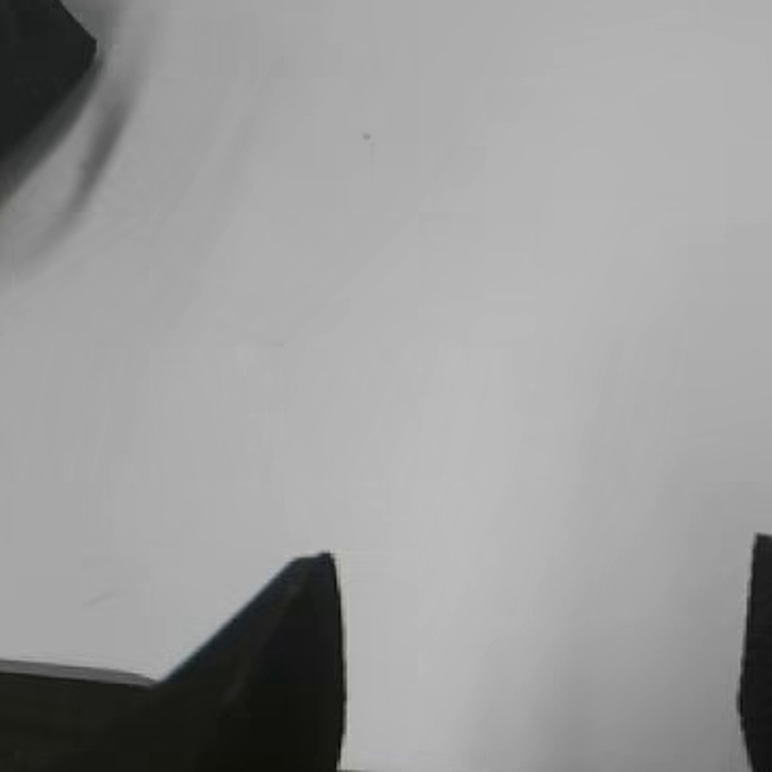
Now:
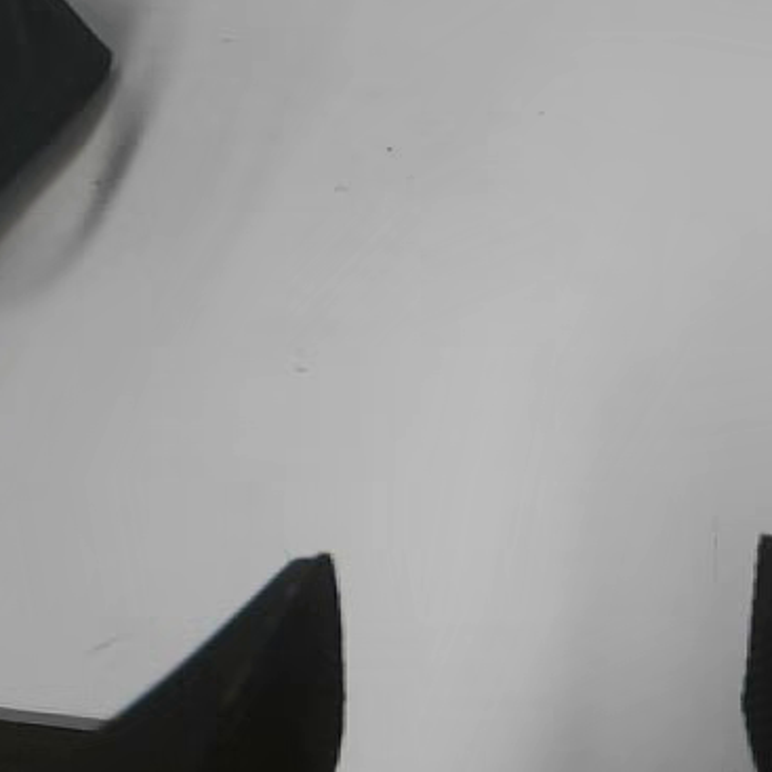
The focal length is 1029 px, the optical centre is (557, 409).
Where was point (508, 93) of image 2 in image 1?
[483, 82]
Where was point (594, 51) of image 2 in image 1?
[565, 42]
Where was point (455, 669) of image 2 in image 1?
[445, 626]
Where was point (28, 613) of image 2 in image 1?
[32, 579]
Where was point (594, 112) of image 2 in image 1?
[566, 100]
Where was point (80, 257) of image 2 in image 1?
[70, 240]
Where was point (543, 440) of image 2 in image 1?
[524, 412]
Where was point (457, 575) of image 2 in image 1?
[445, 538]
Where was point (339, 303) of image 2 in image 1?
[325, 284]
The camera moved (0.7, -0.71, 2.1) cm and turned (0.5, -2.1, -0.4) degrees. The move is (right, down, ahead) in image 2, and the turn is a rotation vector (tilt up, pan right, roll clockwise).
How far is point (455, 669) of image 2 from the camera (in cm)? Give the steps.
Same point in image 1: (445, 626)
Lens distortion: small
Corrected for the turn = (445, 626) rotated by (-0.5, 2.1, 0.4) degrees = (481, 634)
Disparity in y = 634 - 669 = -35 px
Pixels from centre = 634 - 409 = 225 px
Depth = (focal length × move down - pixels from centre × move ahead) / disparity = (1029 × (-0.71) - 225 × 2.1) / (-35) = (-730.59 - 472.5) / (-35) = -1203.09 / (-35) = 34.4 cm
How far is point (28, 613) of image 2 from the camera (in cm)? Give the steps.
Same point in image 1: (32, 579)
Lens distortion: small
Corrected for the turn = (32, 579) rotated by (-0.5, 2.1, 0.4) degrees = (77, 582)
Disparity in x = 77 - 28 = 49 px
Pixels from centre = 77 - 557 = -480 px
Depth = (focal length × move right - pixels from centre × move ahead) / disparity = (1029 × 0.7 - (-480) × 2.1) / 49 = (720.3 - (-1008)) / 49 = 1728.3 / 49 = 35.3 cm
